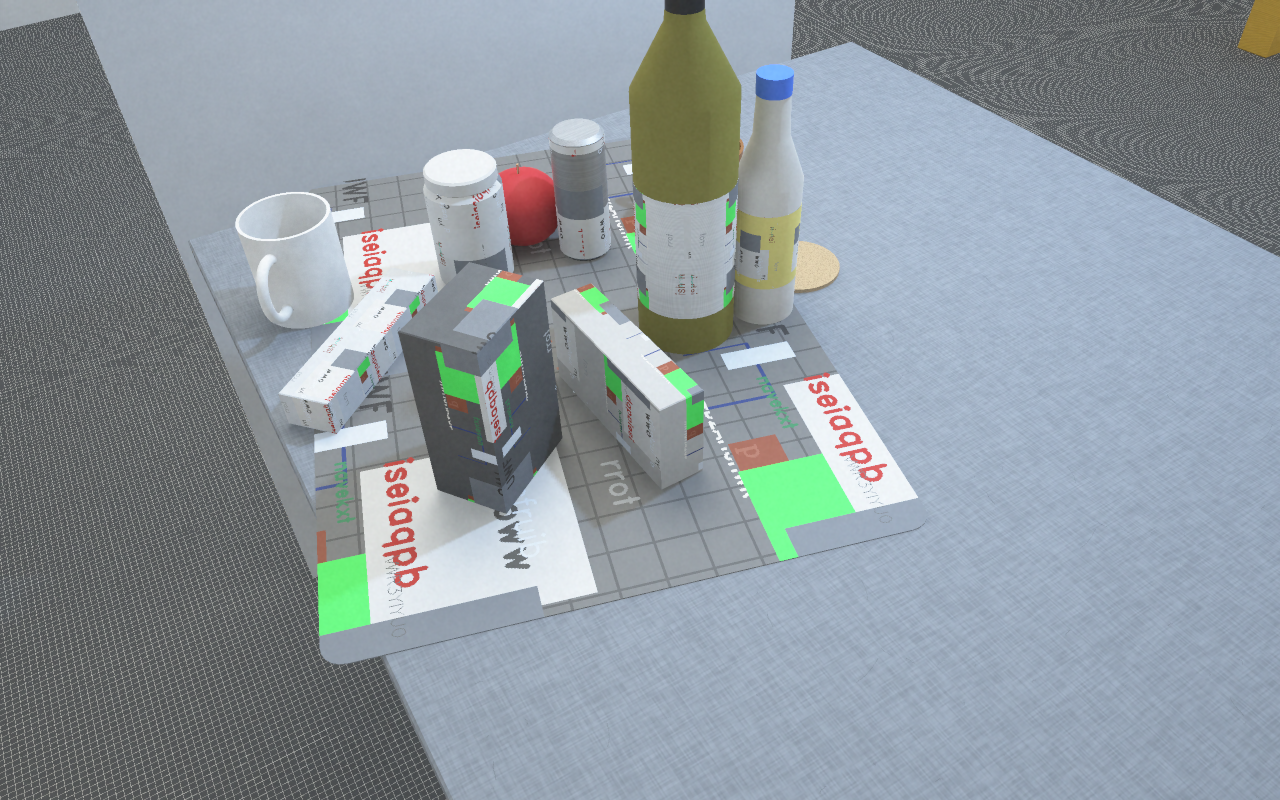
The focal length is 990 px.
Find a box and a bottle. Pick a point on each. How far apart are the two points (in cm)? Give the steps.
Box: pixel (629, 385), depth ≈ 74.5 cm
Bottle: pixel (768, 205), depth ≈ 83.8 cm
Offset in the image plane ≈ 19.3 cm
Depth offset = 83.8 - 74.5 = 9.3 cm
Straight-line distance = √(offset in the image plane² + depth offset²) = √(19.3² + 9.3²) = 21.4 cm
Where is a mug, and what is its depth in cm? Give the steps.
Position in the image: (295, 262)
Edges: (276, 194), (313, 326)
Size in pixels = √((313 - 276)² + (326 - 194)²) = 137 px
Real size ≈ 13.1 cm
Distance from the camera = focal length · real size / size in pixels = 990 · 13.1 / 137 = 94.7 cm
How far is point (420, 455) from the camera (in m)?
0.809
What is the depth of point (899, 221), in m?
1.048
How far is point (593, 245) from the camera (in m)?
0.996
